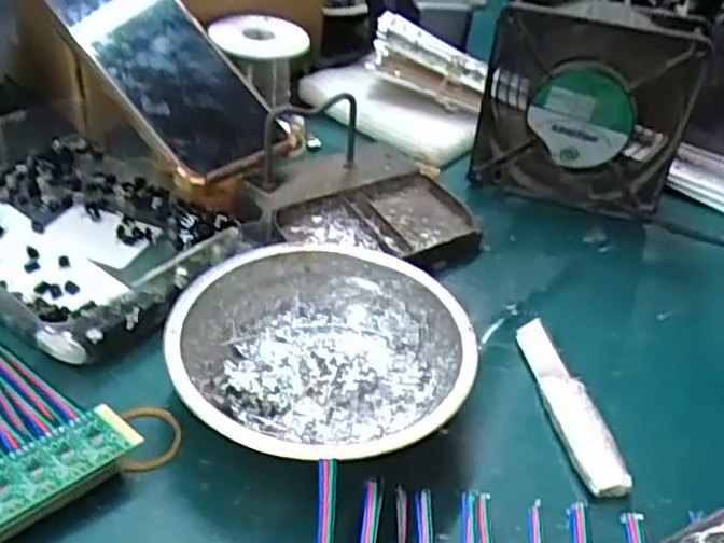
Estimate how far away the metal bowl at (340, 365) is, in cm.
33.1
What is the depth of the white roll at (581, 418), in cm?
34.7
